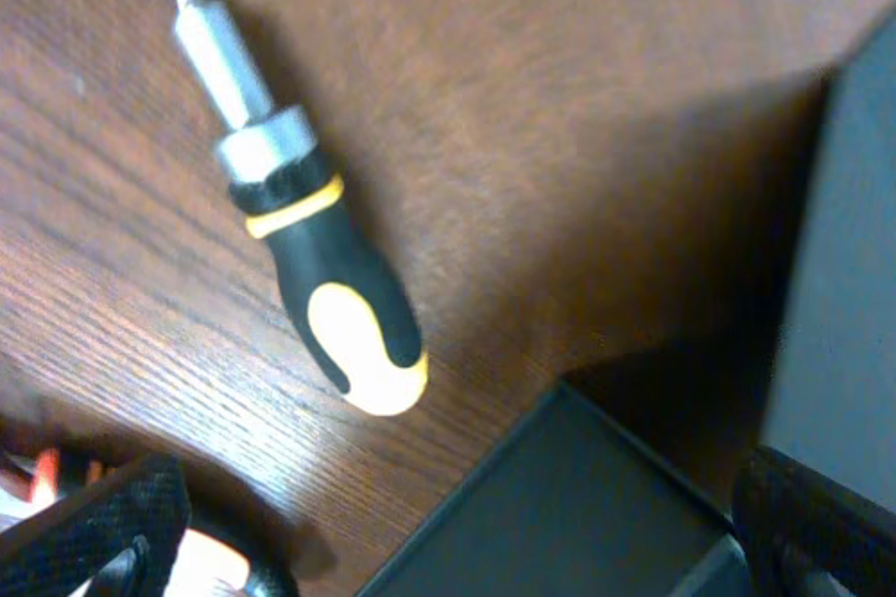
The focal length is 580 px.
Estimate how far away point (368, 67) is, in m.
0.15
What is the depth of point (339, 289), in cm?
13.8
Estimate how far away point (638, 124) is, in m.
0.20
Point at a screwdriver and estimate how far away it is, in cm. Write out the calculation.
Pixel: (341, 289)
Endpoints: (240, 209), (326, 160)
Apparent size = √((326 − 240)² + (209 − 160)²) = 99 px
Real size ≈ 2.2 cm
Distance from the camera = focal length × real size ÷ apparent size = 580 × 2.2 ÷ 99 = 12.9 cm
